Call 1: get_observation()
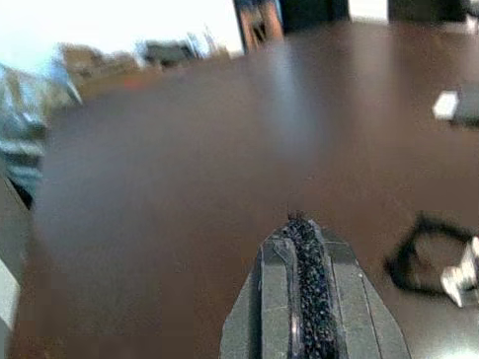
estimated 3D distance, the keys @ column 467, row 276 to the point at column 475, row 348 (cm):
4
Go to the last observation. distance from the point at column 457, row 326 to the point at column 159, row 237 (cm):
22
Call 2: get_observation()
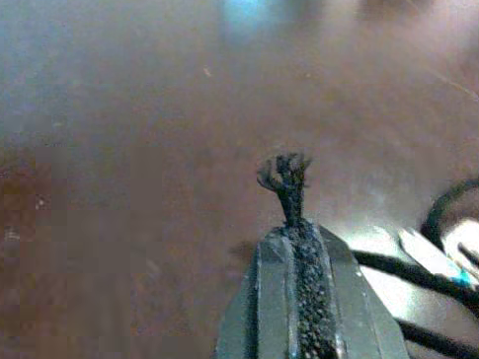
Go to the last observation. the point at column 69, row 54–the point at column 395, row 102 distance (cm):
17
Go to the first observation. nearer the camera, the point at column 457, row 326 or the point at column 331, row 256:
point at column 331, row 256
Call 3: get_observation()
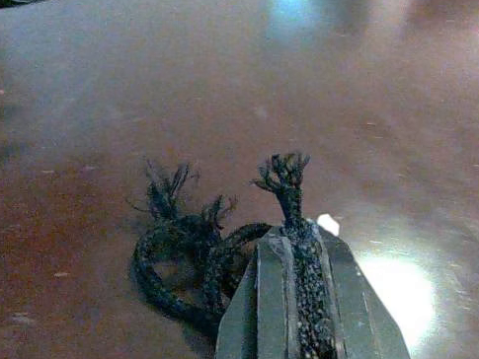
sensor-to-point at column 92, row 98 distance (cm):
20
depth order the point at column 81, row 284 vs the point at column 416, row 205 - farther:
point at column 416, row 205
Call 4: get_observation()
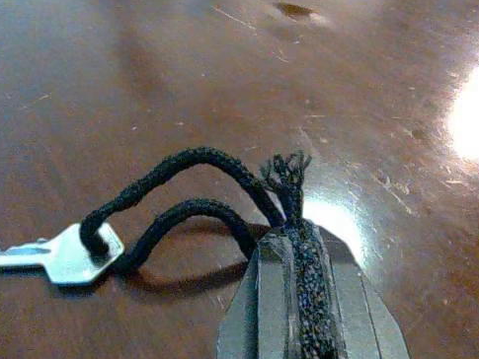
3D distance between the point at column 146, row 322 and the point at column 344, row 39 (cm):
18
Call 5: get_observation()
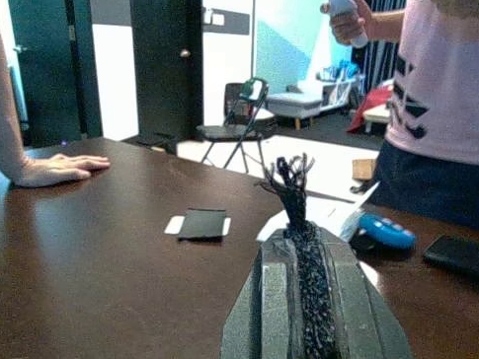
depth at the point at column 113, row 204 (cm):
60
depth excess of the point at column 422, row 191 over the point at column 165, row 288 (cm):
24
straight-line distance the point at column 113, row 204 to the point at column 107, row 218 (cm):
5
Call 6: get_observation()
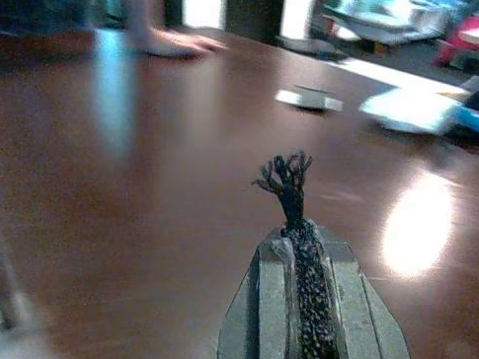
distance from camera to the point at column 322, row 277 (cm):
8
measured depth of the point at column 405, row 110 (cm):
51
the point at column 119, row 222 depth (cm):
30
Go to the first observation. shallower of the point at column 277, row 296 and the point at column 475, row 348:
point at column 277, row 296
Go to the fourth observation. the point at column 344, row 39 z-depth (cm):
21
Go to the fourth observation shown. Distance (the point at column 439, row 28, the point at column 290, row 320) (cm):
22
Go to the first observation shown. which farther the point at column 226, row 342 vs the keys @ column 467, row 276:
keys @ column 467, row 276
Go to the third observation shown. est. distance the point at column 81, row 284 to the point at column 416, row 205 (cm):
12
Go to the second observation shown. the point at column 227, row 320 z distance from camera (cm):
7
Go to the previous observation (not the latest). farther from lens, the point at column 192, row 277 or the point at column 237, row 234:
point at column 237, row 234
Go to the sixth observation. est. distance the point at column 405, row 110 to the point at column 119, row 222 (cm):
39
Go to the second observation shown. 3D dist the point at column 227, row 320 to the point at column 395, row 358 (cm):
3
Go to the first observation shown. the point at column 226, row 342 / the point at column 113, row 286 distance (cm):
23
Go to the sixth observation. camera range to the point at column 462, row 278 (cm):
27
